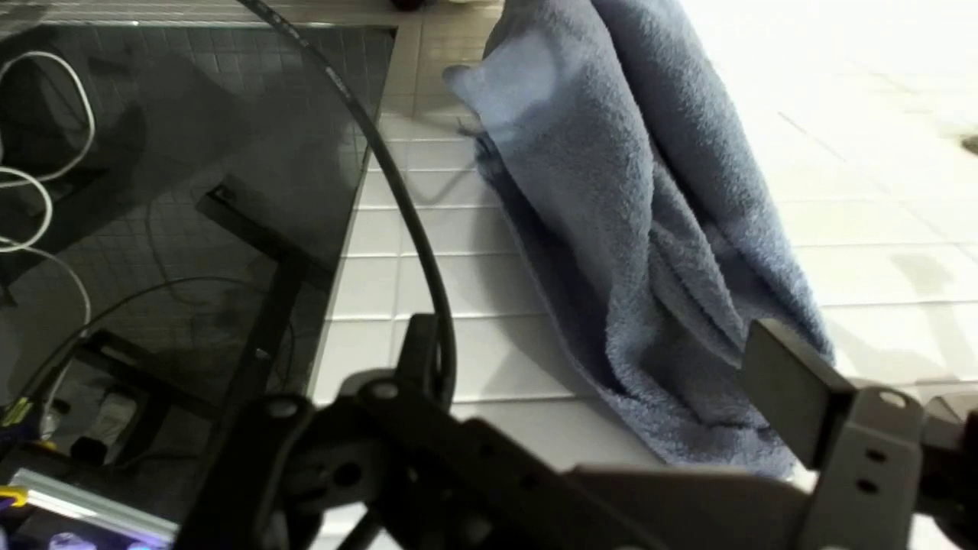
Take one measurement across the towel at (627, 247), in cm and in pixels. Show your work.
Real span ≈ 14.5 cm
Edges: (539, 290), (764, 182)
Span in the image = √((764 - 539)² + (290 - 182)²) = 250 px
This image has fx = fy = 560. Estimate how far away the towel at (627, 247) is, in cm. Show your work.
Distance = focal length · real span / span in the image = 560 · 14.5 / 250 = 32.5 cm
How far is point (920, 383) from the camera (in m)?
0.342
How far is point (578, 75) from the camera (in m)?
0.398
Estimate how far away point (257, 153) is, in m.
1.429
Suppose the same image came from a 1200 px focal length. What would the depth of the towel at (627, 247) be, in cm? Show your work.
Distance = focal length · real span / span in the image = 1200 · 14.5 / 250 = 69.6 cm
